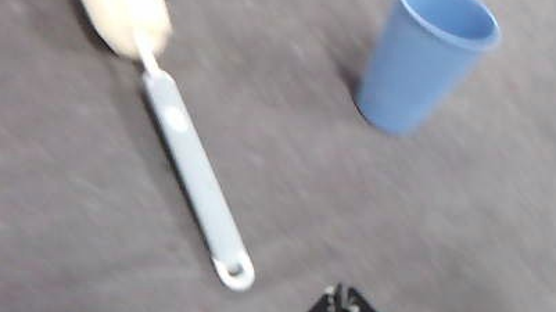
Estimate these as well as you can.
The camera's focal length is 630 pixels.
1. Hit the light blue cup at x=440, y=43 sideways toward the nearest side edge of the frame. Which way is that, left or right?
Right
2. Which appears later when sweeping across the photo from right to left, the handle at x=230, y=258 or the light blue cup at x=440, y=43?
The handle
